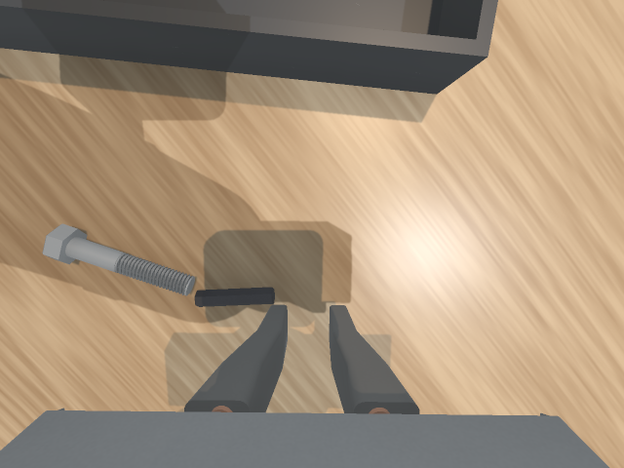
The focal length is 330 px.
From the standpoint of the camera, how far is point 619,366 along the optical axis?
16.5 cm

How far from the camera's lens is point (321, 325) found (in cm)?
16.6

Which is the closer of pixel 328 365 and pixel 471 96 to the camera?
pixel 471 96

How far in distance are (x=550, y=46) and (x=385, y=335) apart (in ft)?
0.49

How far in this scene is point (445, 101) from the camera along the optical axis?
0.482 feet

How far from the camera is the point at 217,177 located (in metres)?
0.15

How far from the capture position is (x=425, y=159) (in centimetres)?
15.1

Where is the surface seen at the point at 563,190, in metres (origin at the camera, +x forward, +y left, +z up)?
(0.152, -0.115, 0.020)

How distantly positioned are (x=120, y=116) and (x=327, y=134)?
0.10 m

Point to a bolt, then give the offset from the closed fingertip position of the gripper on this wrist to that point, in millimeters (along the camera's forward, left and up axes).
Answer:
[76,247], offset (8, 105, 32)

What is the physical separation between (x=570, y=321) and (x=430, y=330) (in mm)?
68

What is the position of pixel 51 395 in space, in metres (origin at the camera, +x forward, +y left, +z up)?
(0.176, 0.139, -0.086)

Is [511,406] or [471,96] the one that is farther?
[511,406]

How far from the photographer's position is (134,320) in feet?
0.55

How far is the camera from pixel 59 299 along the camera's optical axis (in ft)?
0.55

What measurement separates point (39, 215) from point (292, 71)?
13.9cm

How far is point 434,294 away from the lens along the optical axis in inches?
6.36
